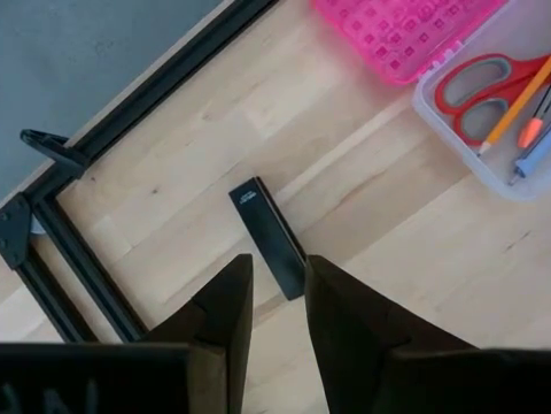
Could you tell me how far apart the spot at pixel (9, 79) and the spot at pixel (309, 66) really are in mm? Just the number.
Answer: 1367
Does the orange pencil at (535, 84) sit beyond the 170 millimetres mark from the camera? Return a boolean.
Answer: true
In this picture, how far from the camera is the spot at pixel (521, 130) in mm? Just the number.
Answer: 351
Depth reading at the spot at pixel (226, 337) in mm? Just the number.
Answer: 61
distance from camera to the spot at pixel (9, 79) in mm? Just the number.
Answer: 1257
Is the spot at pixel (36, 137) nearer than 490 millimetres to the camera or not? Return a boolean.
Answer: true
